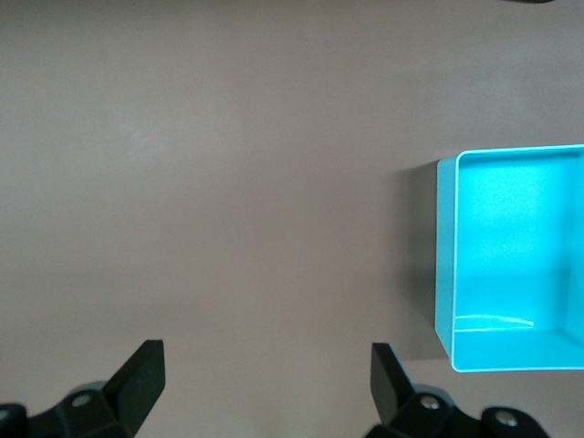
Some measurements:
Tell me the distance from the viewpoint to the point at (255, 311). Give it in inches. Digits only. 24
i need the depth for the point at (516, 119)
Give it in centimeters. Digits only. 55
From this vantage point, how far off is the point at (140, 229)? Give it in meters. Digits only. 0.61
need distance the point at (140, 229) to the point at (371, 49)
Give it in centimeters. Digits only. 48
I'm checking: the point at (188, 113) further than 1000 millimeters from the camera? Nope.
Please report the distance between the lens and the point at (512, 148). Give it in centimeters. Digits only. 52
